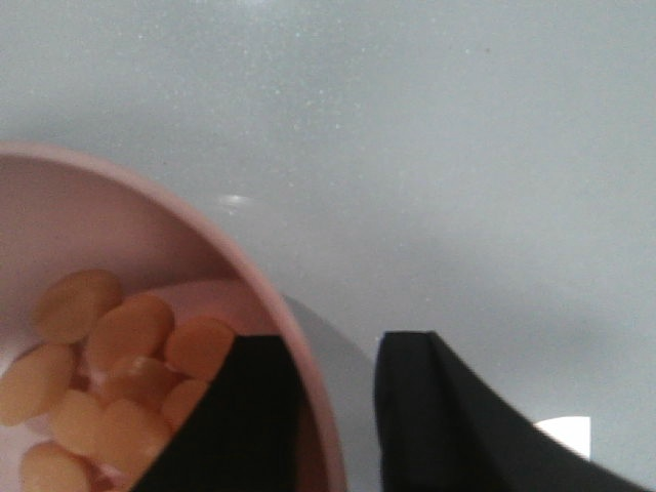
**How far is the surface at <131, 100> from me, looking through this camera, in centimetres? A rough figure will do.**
16 cm

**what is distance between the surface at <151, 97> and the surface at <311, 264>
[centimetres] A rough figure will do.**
7 cm

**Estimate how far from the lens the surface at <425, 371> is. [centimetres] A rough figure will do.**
10 cm

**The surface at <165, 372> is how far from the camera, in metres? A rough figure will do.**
0.15 m

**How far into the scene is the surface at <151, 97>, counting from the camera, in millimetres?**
156 mm

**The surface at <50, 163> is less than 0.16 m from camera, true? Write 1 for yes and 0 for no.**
1

